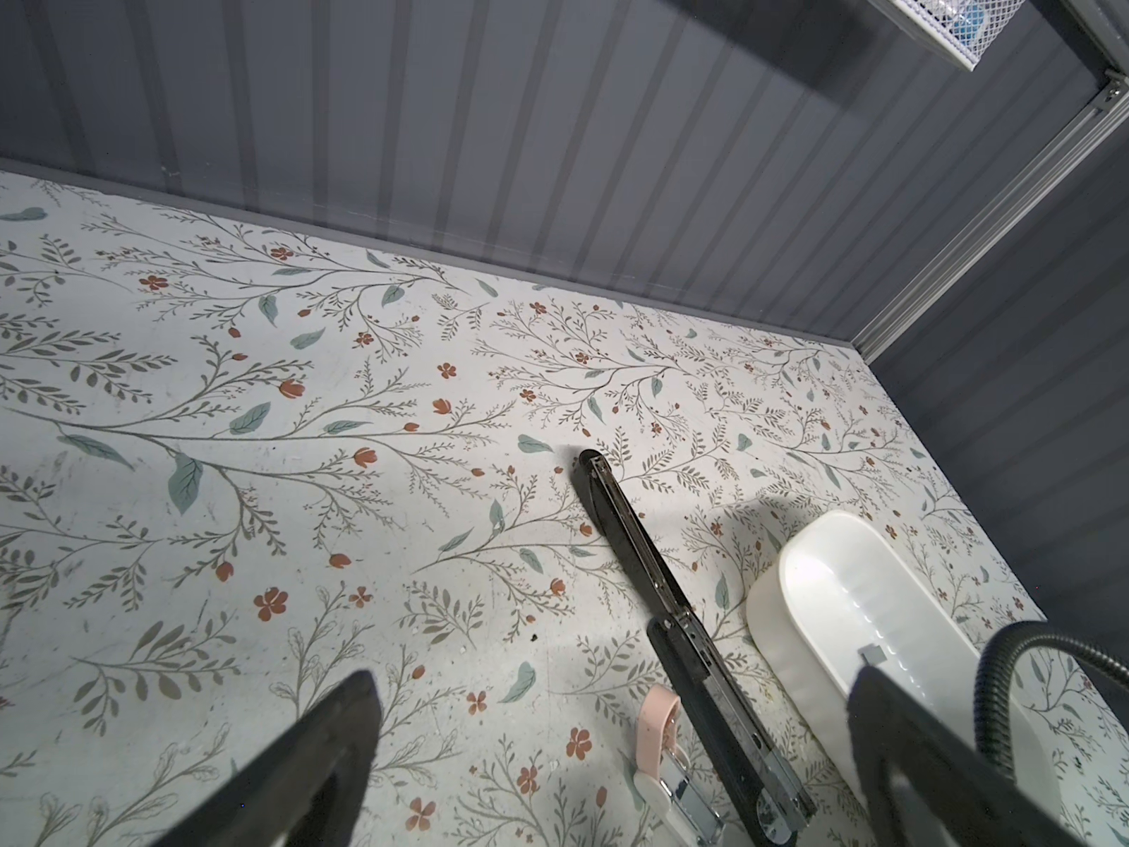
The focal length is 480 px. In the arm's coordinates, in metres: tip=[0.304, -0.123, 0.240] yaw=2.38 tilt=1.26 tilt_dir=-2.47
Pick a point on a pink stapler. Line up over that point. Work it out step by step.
Pink stapler: pixel (657, 715)
Going straight down, the gripper lands at: (434, 832)
Offset right in the picture ≈ 0.099 m
Offset up in the picture ≈ 0.044 m
Picture right, in the arm's axes = (cos(yaw), sin(yaw)) = (cos(2.38), sin(2.38)) = (-0.724, 0.690)
Picture up, in the arm's axes = (-sin(yaw), cos(yaw)) = (-0.690, -0.724)
Move = offset right * picture right + offset up * picture up = 0.099 * (-0.724, 0.690) + 0.044 * (-0.690, -0.724) = (-0.102, 0.036) m
New position = tip + move = (0.304, -0.123) + (-0.102, 0.036) = (0.202, -0.087) m
Distance to move = sqrt((-0.102)^2 + 0.036^2) = 0.108 m
Lined up before the move (within 0.02 m)? 0.108 >= 0.02, so no
